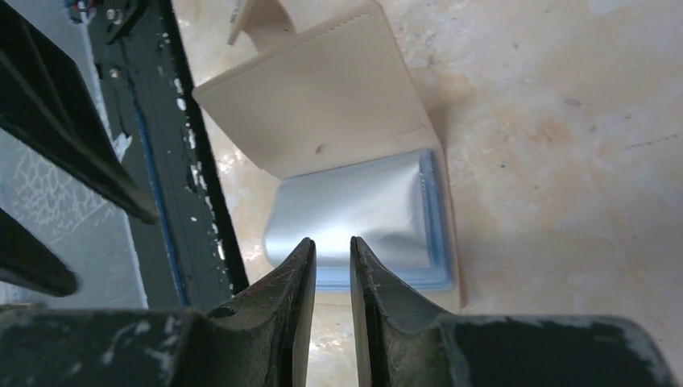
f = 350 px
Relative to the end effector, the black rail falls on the left.
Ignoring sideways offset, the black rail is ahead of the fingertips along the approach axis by 12 cm.
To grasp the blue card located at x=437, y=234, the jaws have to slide right.
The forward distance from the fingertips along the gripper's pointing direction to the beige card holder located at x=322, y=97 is 6 cm.
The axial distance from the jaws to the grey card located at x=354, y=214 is 3 cm.
